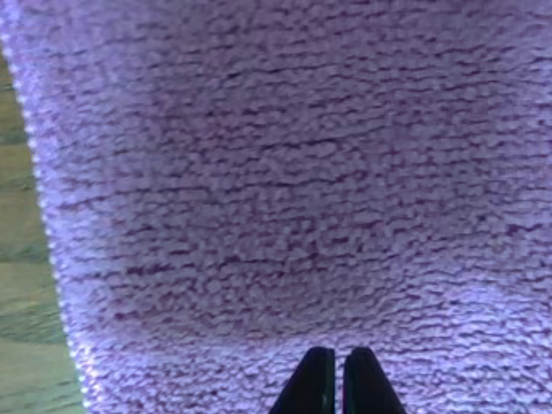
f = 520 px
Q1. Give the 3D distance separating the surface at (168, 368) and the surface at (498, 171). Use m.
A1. around 0.080 m

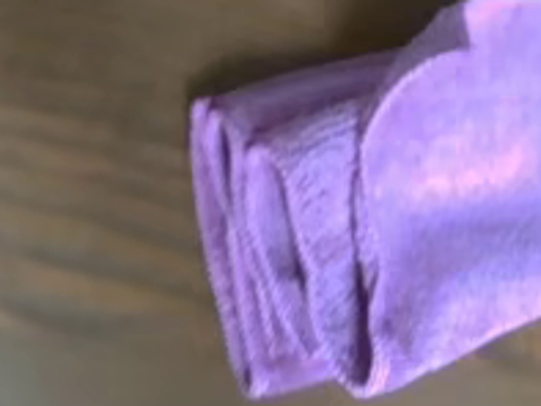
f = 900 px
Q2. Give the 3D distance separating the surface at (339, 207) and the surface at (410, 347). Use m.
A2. around 0.047 m

